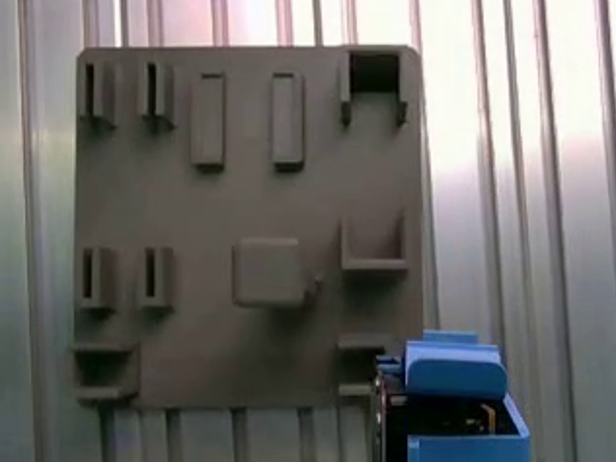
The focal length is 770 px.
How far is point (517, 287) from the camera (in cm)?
47.2
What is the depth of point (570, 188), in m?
0.475
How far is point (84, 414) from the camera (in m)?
0.459
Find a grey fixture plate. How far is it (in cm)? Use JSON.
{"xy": [250, 176], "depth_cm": 45.9}
